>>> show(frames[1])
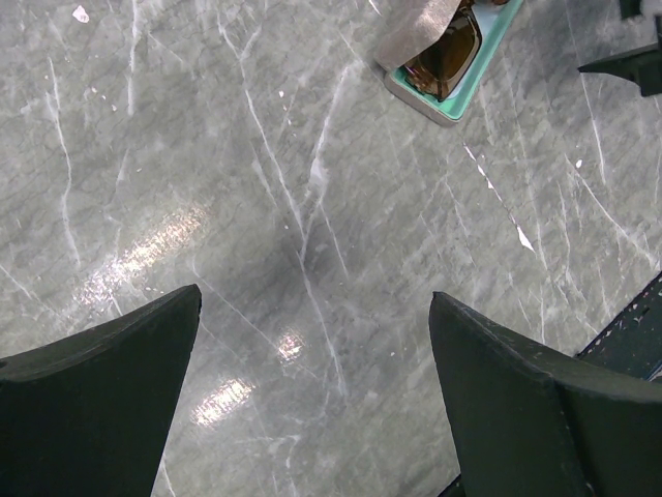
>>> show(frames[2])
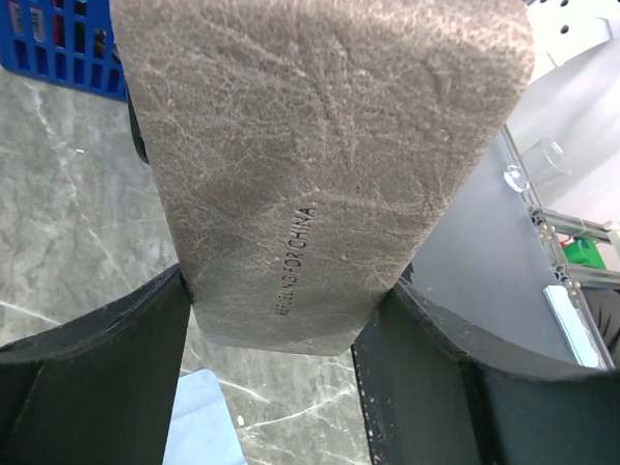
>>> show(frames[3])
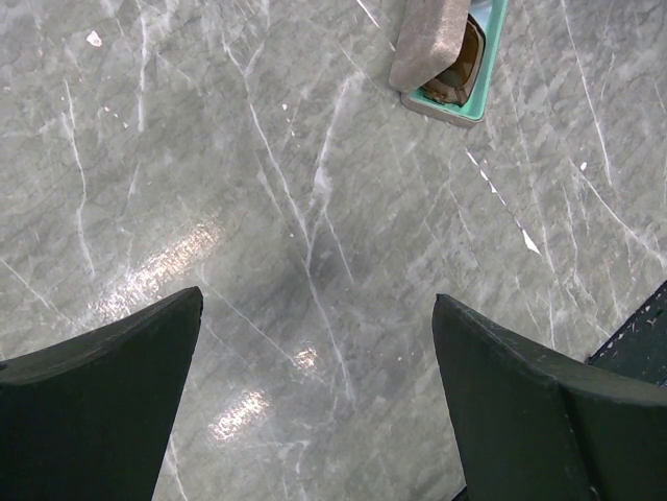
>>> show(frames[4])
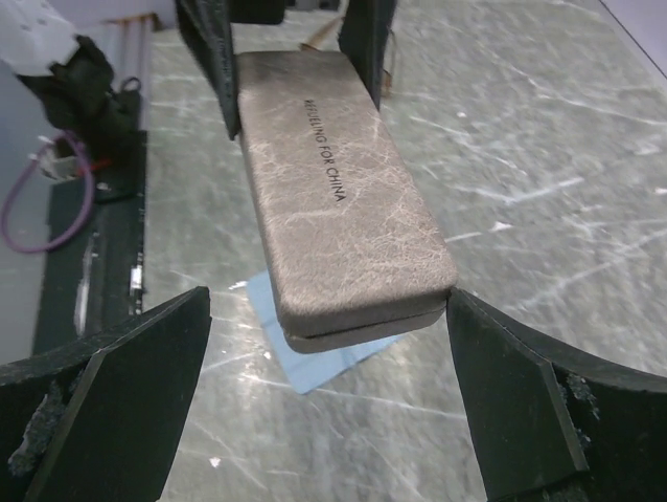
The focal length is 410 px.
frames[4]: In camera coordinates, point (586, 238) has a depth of 0.450 m.
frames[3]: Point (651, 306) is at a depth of 0.366 m.
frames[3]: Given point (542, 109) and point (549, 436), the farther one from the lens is point (542, 109).
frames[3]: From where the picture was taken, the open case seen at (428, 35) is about 0.249 m away.
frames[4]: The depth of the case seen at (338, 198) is 0.161 m.
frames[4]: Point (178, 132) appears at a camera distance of 0.585 m.
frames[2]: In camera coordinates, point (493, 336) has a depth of 0.088 m.
